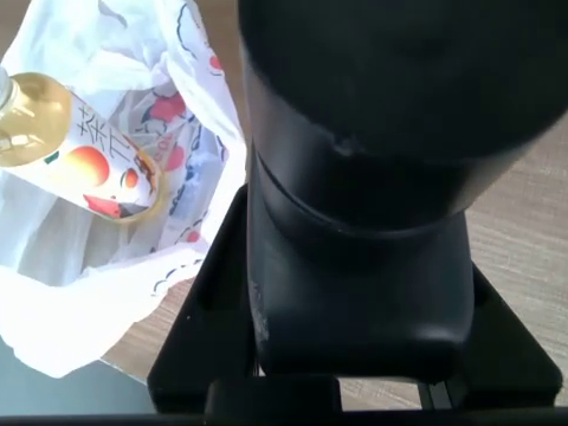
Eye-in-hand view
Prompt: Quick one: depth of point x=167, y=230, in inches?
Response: 13.6 in.

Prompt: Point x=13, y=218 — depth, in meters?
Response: 0.380 m.

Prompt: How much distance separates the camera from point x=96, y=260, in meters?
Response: 0.369 m.

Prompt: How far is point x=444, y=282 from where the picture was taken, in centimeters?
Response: 7.0 cm.

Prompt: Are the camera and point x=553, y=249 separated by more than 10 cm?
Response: Yes.

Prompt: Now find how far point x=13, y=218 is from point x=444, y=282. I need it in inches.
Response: 16.9 in.

